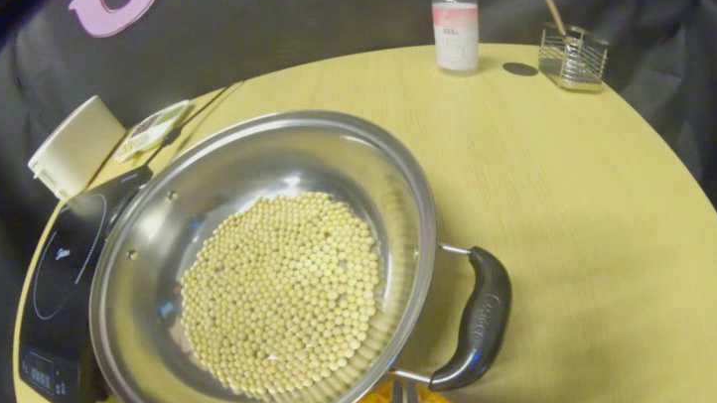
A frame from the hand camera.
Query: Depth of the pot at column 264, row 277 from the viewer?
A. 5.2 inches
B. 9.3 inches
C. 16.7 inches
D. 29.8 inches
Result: B.
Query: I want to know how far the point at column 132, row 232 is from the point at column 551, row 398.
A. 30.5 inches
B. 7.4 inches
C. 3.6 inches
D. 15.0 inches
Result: D.
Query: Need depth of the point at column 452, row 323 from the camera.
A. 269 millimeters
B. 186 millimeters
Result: B.
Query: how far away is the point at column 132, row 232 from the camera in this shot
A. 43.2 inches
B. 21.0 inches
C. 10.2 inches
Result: C.
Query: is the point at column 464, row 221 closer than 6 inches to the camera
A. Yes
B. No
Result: B.
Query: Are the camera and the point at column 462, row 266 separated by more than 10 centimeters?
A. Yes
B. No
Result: A.
